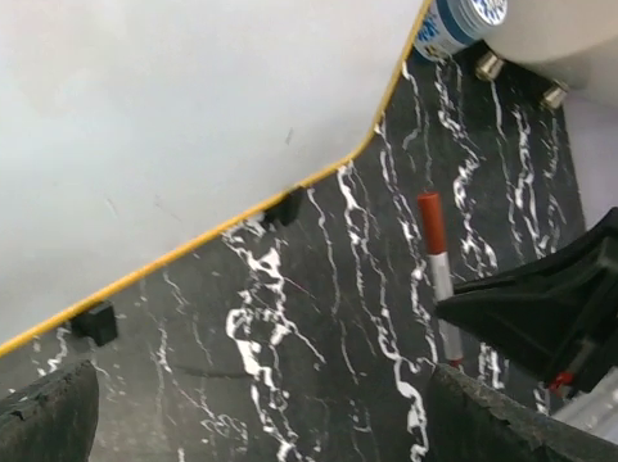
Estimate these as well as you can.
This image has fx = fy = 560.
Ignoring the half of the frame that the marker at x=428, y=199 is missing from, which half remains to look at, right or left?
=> right
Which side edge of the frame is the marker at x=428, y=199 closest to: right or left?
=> right
